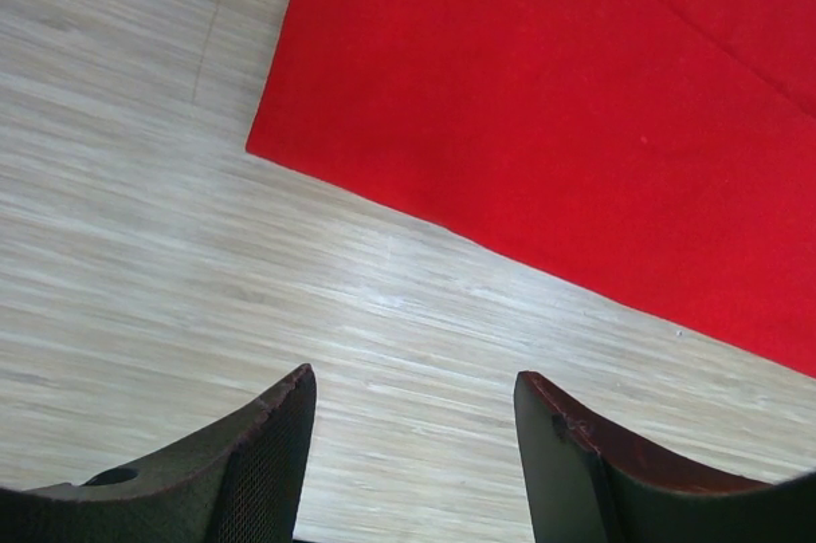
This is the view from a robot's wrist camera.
Prompt: How far away is the red cloth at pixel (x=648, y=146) from the hand's fingertips? A rough figure will do. Answer in a sentence.
Response: Measured from the fingertips, the red cloth is 167 mm away.

